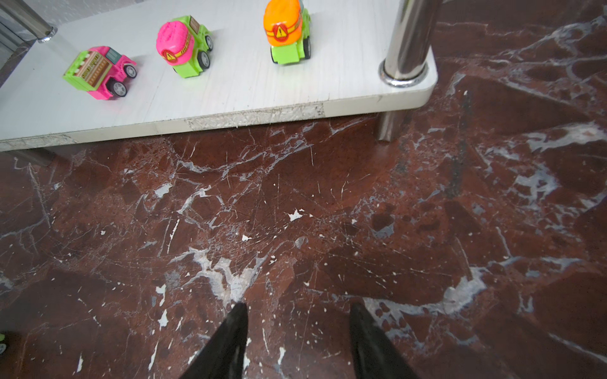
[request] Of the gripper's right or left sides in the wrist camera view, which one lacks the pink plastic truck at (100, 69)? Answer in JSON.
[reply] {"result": "right"}
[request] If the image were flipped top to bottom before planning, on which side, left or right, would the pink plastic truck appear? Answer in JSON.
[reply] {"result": "left"}
